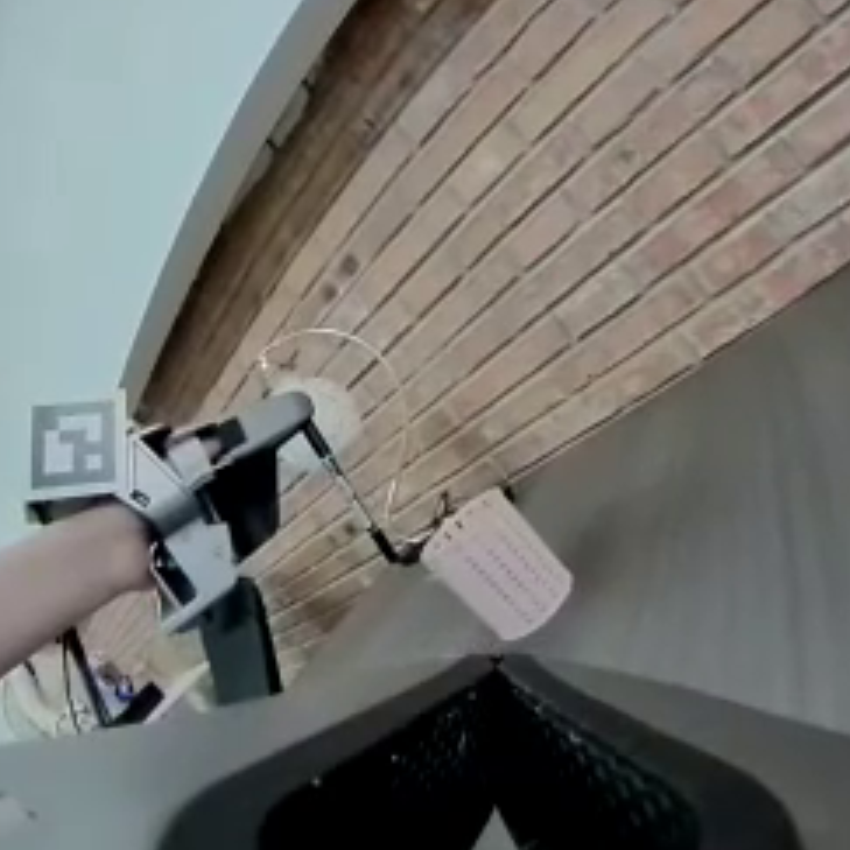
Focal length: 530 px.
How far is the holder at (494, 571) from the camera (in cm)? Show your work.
True size: about 8.1 cm
Opposite edges: (462, 604), (534, 532)
Size in the image = sqrt((534 - 462)^2 + (604 - 532)^2) = 102 px
Distance from the camera = focal length * true size / size in the image = 530 * 8.1 / 102 = 42.1 cm
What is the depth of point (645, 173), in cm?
59.5
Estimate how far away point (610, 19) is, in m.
0.531
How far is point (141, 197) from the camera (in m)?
0.761
